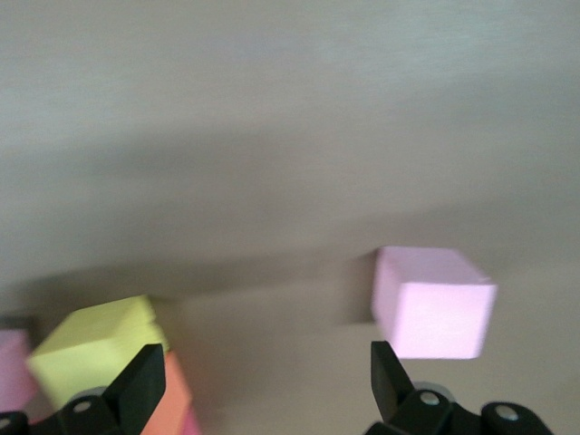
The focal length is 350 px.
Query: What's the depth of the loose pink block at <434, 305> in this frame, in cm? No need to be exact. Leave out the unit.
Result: 23
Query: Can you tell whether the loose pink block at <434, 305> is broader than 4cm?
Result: yes
